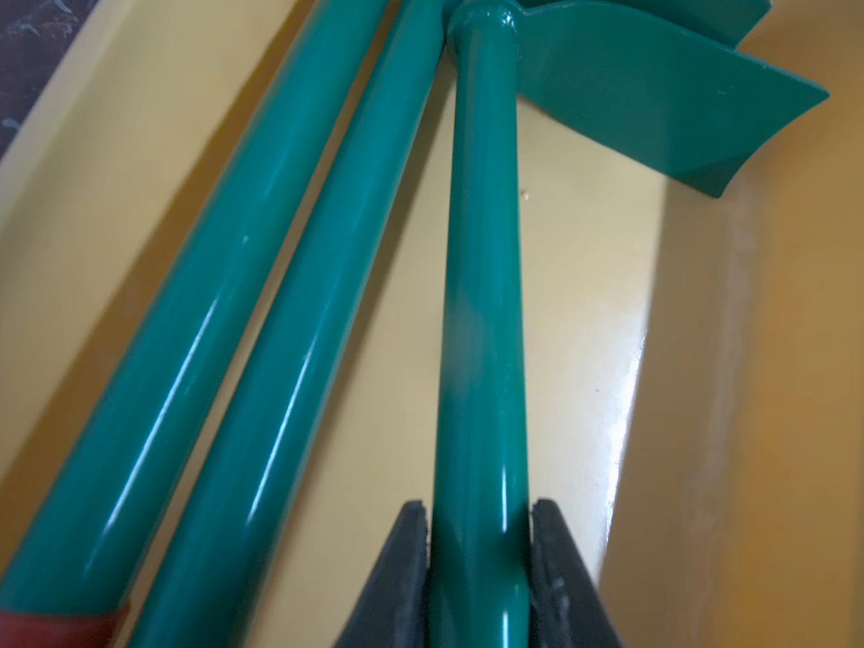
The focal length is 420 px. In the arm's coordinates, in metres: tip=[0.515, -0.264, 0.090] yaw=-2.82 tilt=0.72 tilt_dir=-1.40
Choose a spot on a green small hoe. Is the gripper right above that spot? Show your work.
Green small hoe: at (482, 299)
Going straight down, the gripper lands at: (482, 523)
Offset right in the picture ≈ 0.000 m
Offset up in the picture ≈ 0.048 m
Picture right, in the arm's axes = (cos(yaw), sin(yaw)) = (cos(-2.82), sin(-2.82)) = (-0.949, -0.316)
Picture up, in the arm's axes = (-sin(yaw), cos(yaw)) = (0.316, -0.949)
Move = offset right * picture right + offset up * picture up = 0.000 * (-0.949, -0.316) + 0.048 * (0.316, -0.949) = (0.015, -0.046) m
Target = tip + move = (0.515, -0.264) + (0.015, -0.046) = (0.530, -0.310) m
Length of the move = sqrt(0.015^2 + (-0.046)^2) = 0.048 m
Lined up (within 0.02 m)? 0.048 >= 0.02, so no
